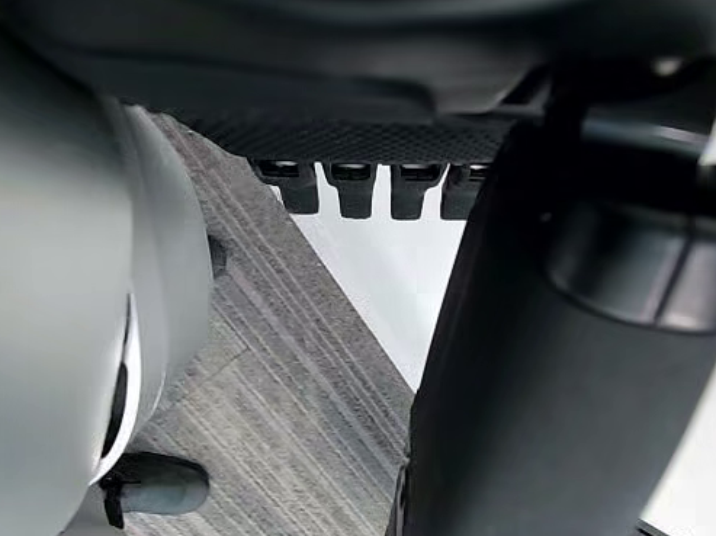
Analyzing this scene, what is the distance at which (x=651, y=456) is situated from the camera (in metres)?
0.040

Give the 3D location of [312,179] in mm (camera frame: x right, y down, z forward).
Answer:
(-13, -25, 130)

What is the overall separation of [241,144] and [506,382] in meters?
0.062

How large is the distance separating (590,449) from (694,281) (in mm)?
18

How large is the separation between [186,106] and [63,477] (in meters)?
0.060

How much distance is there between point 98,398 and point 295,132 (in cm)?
5.5

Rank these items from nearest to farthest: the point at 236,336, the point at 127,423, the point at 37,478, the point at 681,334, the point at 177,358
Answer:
the point at 681,334
the point at 37,478
the point at 127,423
the point at 177,358
the point at 236,336

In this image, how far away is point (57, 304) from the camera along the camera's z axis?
6.4 cm

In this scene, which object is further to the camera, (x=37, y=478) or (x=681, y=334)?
(x=37, y=478)

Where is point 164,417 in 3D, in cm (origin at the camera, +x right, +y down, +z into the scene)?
(-24.1, 18.9, 55.1)

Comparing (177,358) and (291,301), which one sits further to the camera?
(291,301)

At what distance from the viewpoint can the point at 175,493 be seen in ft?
1.747

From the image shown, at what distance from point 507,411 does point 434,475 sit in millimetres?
16

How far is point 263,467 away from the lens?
591mm

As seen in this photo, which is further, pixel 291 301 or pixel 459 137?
pixel 291 301

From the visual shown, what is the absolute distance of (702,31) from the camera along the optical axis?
4.3 cm

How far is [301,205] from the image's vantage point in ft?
0.489

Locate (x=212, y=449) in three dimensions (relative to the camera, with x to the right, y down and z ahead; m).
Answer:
(-0.189, 0.240, 0.570)

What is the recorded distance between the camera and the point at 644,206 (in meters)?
0.034

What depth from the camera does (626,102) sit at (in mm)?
39

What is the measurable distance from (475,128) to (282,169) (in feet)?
0.221

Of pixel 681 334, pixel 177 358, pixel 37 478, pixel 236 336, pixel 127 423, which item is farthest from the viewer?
pixel 236 336

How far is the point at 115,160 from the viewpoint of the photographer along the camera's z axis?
7.3cm
